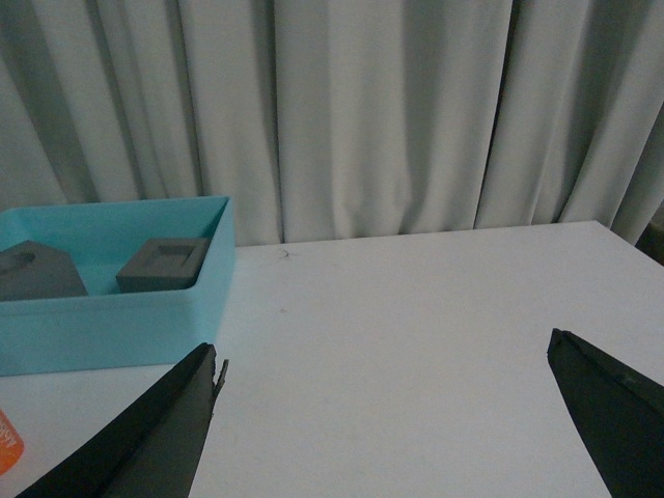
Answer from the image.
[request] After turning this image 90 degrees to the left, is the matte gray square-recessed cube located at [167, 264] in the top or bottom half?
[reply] bottom
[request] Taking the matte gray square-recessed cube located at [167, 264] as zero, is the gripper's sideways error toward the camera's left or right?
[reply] right
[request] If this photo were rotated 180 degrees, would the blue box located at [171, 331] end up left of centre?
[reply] no
